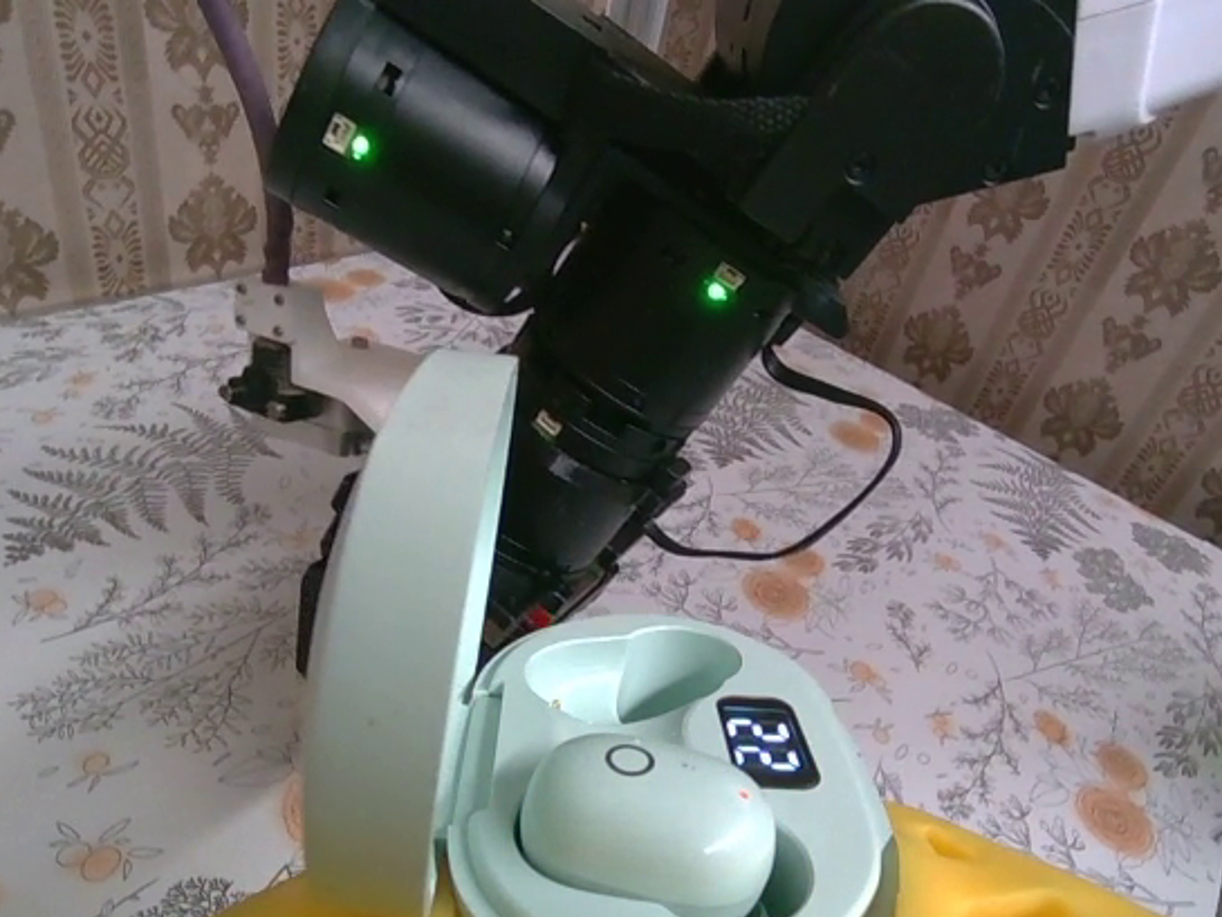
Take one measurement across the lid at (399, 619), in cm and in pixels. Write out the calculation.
Physical span ≈ 4.5 cm
Endpoints: (352, 904), (444, 353)
Span in the image = sqrt((444 - 352)^2 + (904 - 353)^2) = 559 px
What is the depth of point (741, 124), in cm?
17.9
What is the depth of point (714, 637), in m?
0.107
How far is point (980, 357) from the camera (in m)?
0.782
